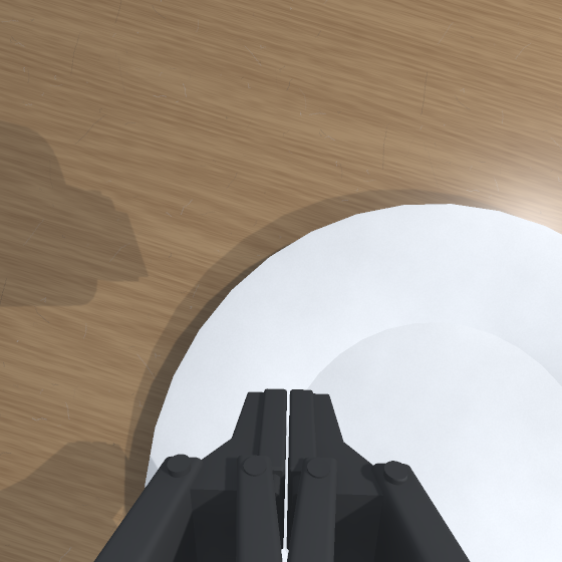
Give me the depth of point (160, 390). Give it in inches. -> 7.8 inches
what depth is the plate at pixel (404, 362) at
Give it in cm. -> 20.0 centimeters
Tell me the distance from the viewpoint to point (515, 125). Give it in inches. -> 8.8 inches
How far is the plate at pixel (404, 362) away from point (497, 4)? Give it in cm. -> 20.1 centimeters
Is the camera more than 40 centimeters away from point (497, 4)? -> No
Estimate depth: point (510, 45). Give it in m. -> 0.229 meters
